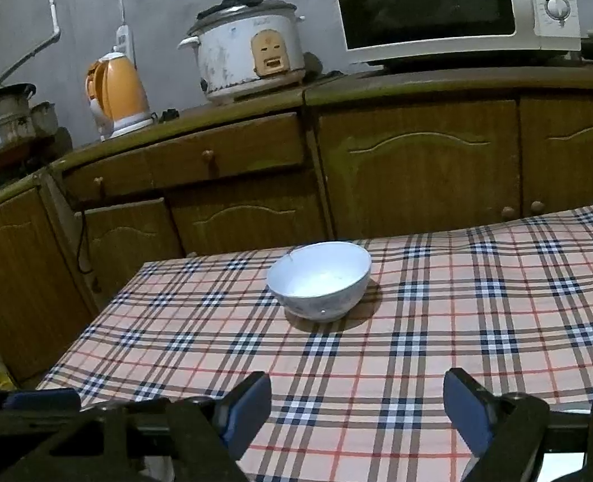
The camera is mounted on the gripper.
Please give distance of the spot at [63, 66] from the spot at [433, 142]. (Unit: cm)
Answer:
159.4 cm
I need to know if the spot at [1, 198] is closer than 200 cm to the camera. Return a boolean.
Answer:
True
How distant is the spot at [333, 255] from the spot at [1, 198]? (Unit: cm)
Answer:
103.5 cm
